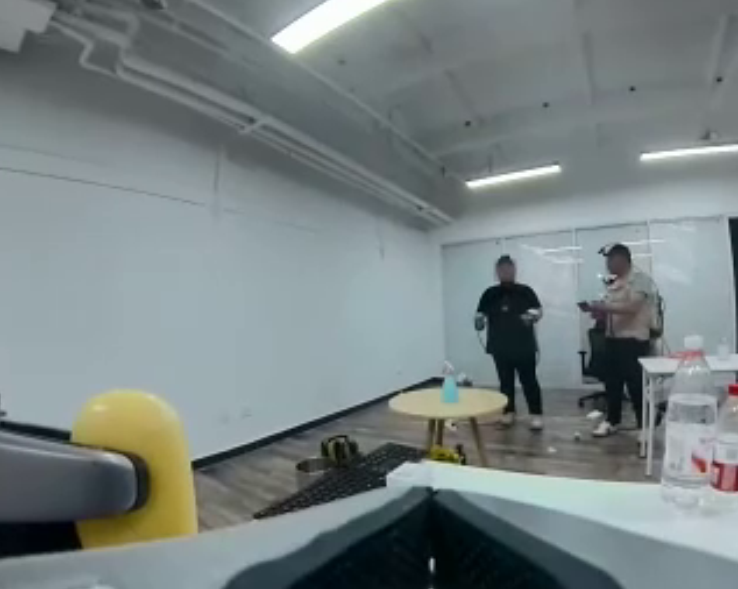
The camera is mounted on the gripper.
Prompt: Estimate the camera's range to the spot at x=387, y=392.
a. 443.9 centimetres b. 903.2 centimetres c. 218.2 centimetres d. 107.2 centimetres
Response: a

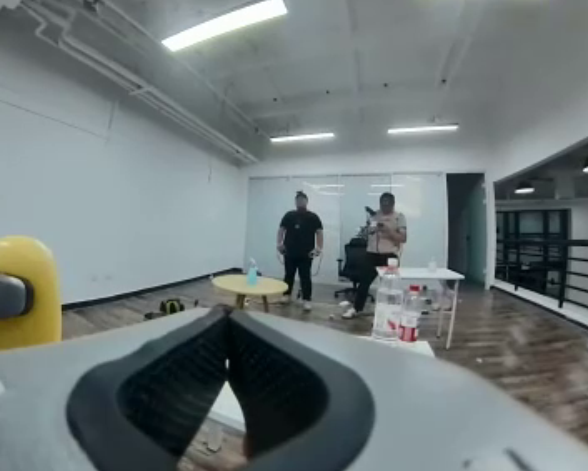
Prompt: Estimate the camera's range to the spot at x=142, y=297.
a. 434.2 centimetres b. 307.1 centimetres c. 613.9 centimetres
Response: b

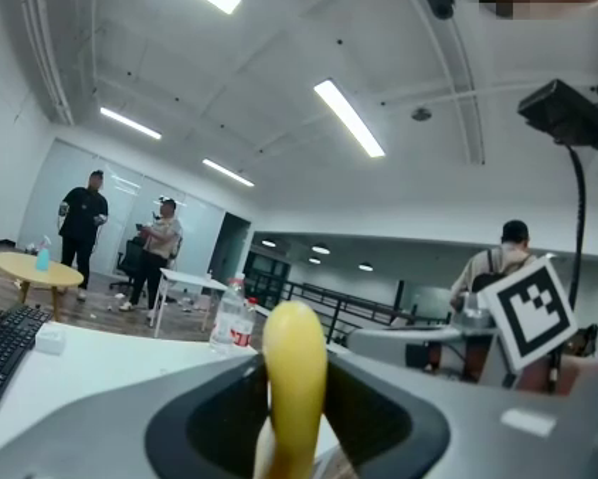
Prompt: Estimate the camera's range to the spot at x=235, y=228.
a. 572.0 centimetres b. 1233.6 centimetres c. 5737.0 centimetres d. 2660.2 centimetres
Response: a

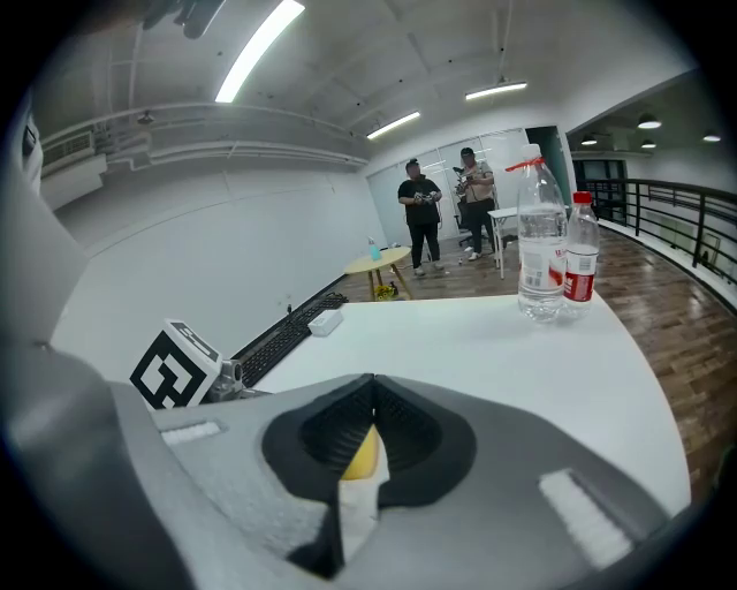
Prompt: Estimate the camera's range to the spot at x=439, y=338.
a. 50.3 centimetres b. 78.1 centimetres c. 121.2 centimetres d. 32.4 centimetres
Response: d

